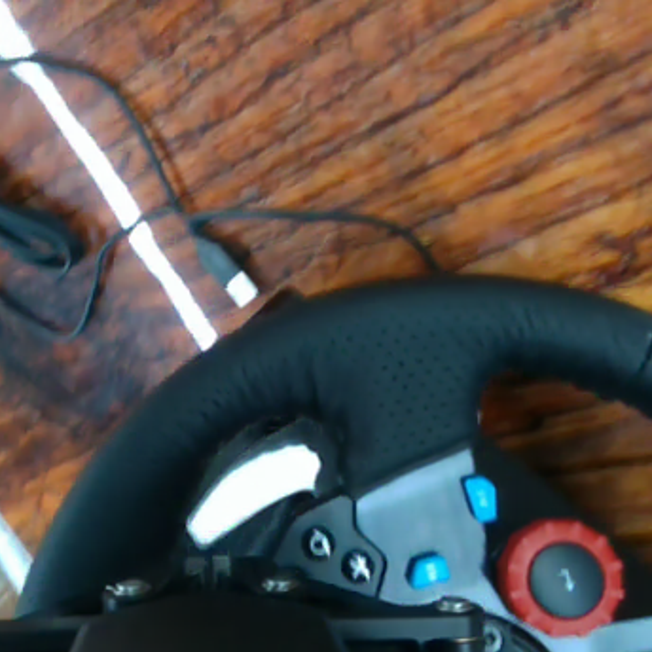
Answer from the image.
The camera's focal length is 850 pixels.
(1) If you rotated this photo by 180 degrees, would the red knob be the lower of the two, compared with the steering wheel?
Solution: no
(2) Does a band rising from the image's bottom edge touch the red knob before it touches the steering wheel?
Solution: yes
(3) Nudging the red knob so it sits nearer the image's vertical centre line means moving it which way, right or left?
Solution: left
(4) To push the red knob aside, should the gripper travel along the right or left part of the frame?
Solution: right
